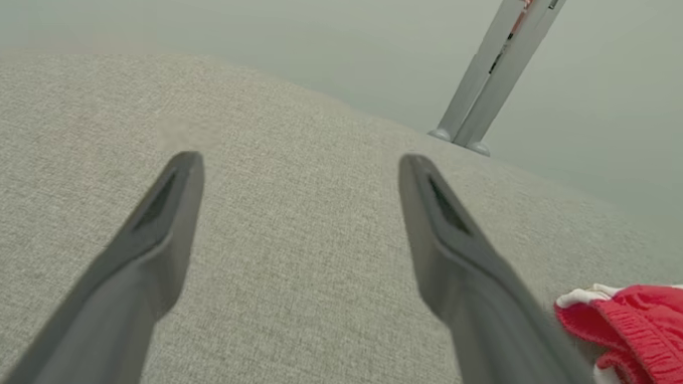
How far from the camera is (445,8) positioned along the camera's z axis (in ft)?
2.264

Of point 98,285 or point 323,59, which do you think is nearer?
point 98,285

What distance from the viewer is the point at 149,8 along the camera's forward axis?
72.2 cm

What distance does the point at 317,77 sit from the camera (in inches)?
30.06

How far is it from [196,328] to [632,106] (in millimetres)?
745

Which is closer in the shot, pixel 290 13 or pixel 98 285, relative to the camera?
pixel 98 285

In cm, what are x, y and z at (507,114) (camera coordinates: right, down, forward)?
(25.3, -12.1, 77.4)

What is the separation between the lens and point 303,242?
27.4cm

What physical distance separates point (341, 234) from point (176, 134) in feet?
0.423

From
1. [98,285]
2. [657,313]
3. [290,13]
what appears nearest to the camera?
[98,285]

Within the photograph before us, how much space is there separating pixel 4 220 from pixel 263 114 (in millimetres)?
201

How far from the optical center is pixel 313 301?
0.807 feet

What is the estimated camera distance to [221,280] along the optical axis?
0.236 m

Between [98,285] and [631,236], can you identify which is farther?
[631,236]

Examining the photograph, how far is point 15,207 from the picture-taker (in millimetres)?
228

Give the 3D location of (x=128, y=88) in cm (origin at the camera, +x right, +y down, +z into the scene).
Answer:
(-15.8, -7.6, 34.4)

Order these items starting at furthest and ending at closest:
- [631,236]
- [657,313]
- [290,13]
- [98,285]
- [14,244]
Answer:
[290,13], [631,236], [657,313], [14,244], [98,285]

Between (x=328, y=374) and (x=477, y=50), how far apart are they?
24.05 inches

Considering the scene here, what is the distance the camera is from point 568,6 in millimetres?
676

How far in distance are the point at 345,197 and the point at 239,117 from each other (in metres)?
0.107

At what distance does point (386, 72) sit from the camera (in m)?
0.751

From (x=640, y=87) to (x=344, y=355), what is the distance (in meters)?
0.694

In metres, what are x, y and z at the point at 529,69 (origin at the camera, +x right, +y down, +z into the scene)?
(0.273, -0.180, 0.732)
